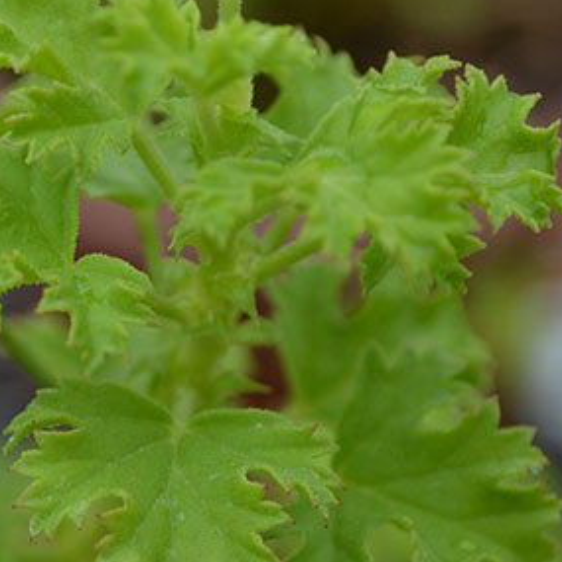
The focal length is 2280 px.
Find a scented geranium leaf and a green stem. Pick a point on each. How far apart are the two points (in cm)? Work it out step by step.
Scented geranium leaf: at (168, 488), depth ≈ 17.3 cm
Green stem: at (152, 160), depth ≈ 17.7 cm
Offset in the image plane ≈ 2.5 cm
Depth offset = 17.7 − 17.3 = 0.4 cm
Total distance = √(offset in the image plane² + depth offset²) = √(2.5² + 0.4²) = 2.5 cm
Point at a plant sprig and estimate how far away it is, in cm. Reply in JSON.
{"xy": [135, 426], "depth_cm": 17.6}
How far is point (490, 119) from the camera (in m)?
0.18
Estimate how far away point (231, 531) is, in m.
0.17
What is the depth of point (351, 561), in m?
0.17
